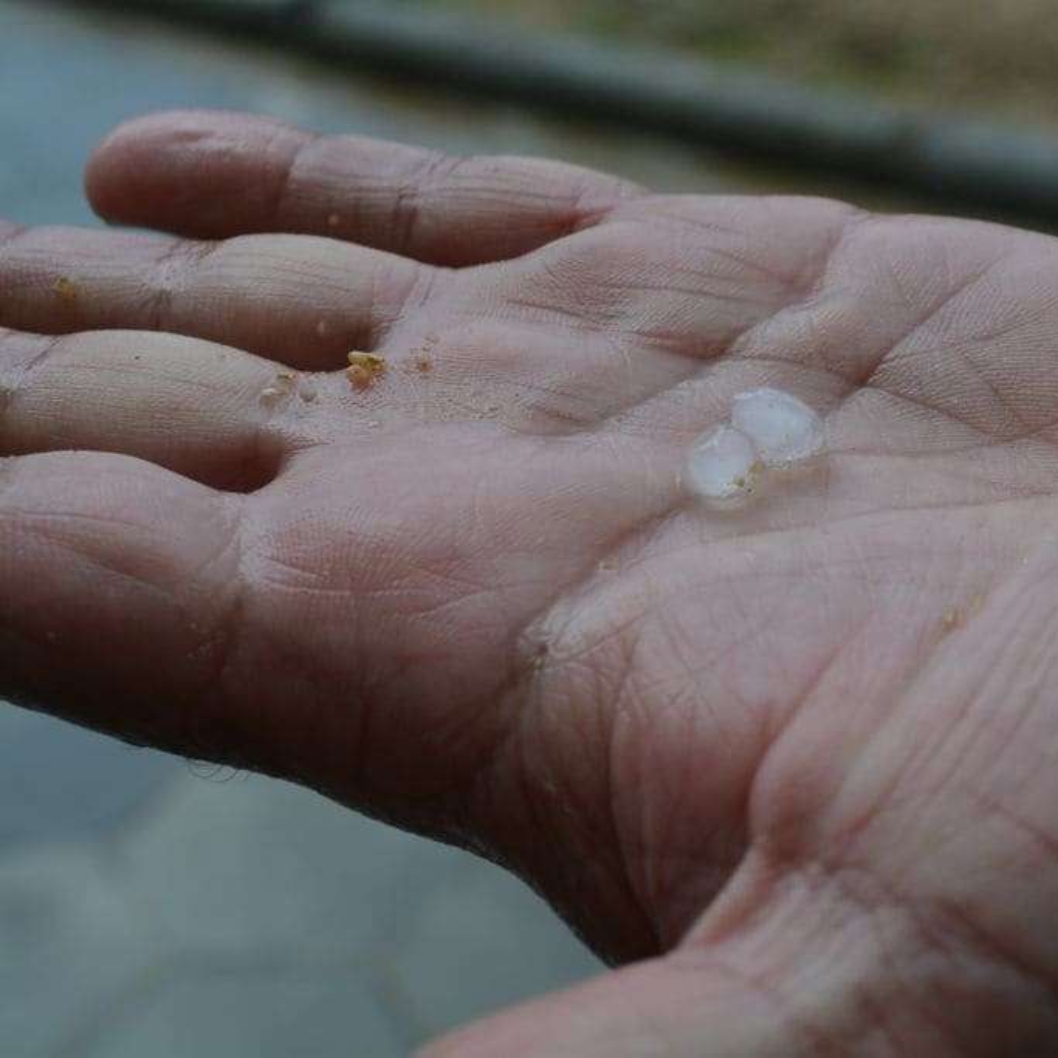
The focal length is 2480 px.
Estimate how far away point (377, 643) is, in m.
0.205
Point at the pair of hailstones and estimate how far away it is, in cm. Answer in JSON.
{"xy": [750, 446], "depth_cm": 22.0}
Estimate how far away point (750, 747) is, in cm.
19.6
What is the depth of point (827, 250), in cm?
24.3
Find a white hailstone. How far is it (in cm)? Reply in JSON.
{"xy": [778, 425], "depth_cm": 22.3}
